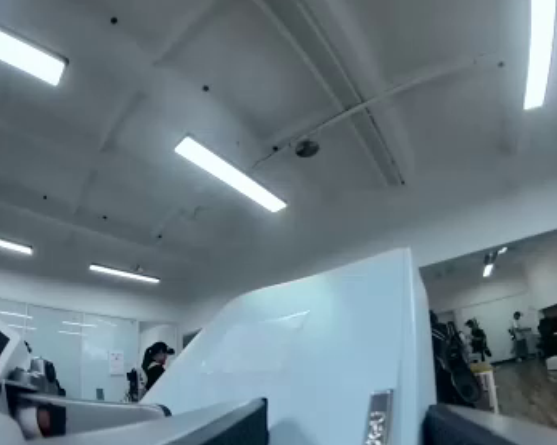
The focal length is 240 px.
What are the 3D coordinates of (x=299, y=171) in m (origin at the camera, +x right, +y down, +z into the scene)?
(0.270, -0.707, 3.407)

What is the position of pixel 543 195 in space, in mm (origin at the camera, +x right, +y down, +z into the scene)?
(3079, -570, 1885)

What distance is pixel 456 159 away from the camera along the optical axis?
2.843 m

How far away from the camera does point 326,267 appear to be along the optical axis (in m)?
3.529

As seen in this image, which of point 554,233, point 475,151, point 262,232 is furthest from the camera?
point 262,232

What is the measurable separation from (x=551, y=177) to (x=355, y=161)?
8.567 ft

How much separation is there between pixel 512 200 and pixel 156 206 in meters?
5.056

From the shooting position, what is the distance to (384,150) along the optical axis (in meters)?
2.732

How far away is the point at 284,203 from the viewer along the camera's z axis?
2662 mm

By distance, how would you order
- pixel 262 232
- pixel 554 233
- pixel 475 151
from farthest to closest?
pixel 262 232, pixel 475 151, pixel 554 233

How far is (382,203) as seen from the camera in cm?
333.8

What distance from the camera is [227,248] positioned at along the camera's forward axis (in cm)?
531.8

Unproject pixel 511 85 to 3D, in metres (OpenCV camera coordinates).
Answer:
(2.333, -1.711, 1.821)

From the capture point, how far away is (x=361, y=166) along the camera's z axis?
3.284 m

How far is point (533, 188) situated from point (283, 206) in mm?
3089

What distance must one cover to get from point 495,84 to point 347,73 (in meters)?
1.626

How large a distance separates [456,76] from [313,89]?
1.453 metres

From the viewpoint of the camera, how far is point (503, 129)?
230.6cm

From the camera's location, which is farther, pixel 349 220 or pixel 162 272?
pixel 162 272

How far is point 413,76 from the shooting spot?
2.042 meters

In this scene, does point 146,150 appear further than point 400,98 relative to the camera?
Yes

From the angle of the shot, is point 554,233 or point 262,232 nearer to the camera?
point 554,233

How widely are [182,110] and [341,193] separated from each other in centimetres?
243.1
